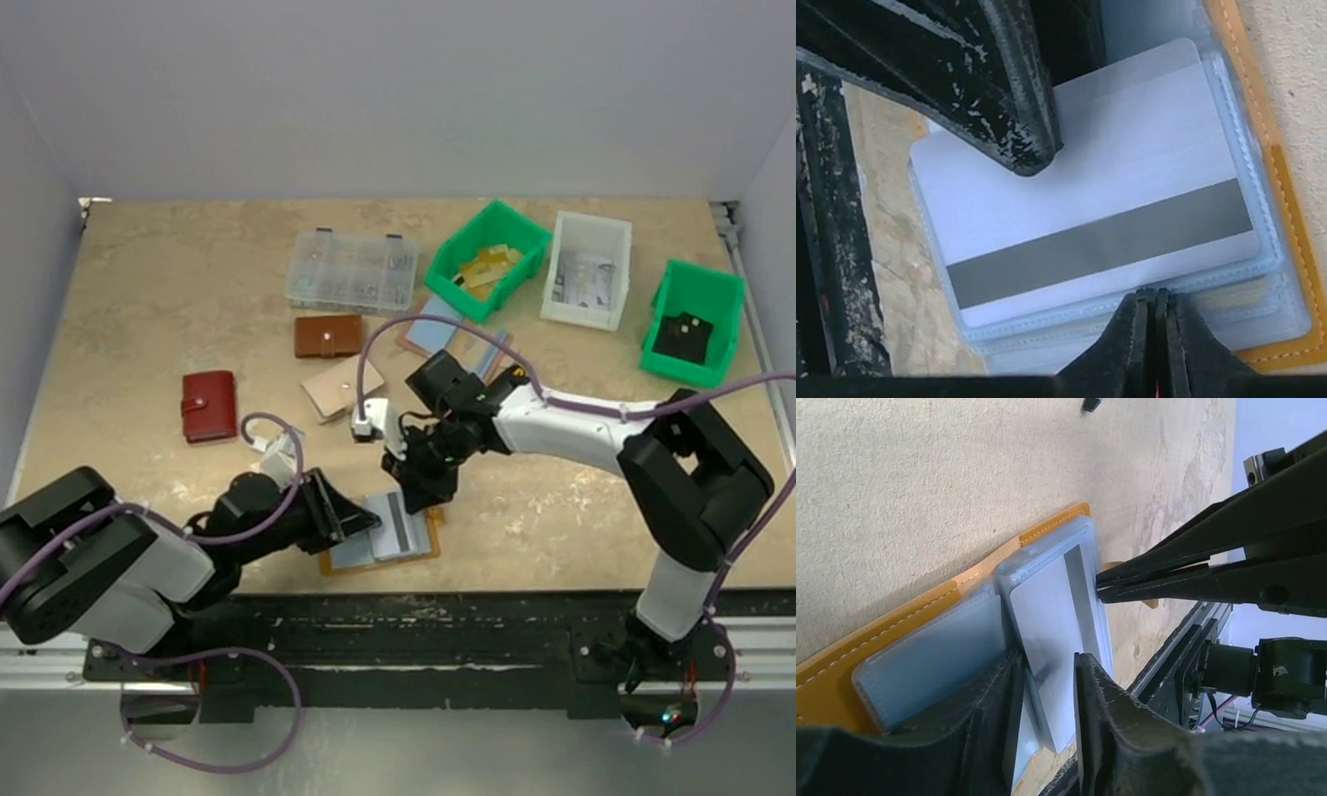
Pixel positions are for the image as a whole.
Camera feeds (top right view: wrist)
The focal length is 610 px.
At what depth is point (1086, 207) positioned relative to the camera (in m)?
0.15

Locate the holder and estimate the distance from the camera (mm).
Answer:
(1290, 311), 146 mm

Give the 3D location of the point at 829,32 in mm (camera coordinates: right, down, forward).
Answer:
(-45, -33, 127)

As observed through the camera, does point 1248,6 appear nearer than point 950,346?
Yes

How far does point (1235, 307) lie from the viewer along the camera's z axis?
0.14 meters

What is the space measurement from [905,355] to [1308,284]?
13.7cm

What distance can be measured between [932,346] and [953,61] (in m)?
0.12

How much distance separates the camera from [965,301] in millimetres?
171

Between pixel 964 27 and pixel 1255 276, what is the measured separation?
0.09 m

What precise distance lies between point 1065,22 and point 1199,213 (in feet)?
0.18

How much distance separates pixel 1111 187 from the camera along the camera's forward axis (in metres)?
0.15

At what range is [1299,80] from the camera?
0.472 ft

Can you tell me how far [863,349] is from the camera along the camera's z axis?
22.8 centimetres

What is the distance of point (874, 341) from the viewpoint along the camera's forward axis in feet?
0.74

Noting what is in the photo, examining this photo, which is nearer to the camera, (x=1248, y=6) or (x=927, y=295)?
(x=1248, y=6)

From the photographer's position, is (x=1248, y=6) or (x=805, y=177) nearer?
(x=1248, y=6)

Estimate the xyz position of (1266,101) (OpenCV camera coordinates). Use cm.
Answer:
(5.3, -2.5, 14.9)

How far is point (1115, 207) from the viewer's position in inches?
5.87

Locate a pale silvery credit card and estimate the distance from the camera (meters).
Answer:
(1122, 178), 0.147 meters
